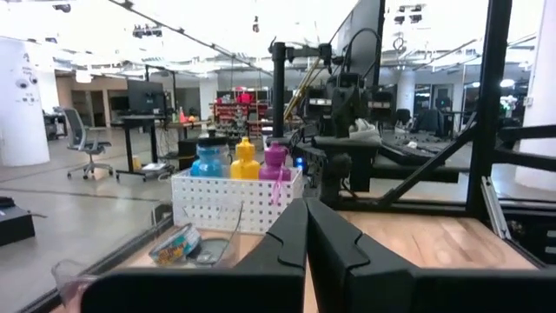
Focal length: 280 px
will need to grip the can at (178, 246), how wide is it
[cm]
4.1 centimetres.
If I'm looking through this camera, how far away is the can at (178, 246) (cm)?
44.8 centimetres.
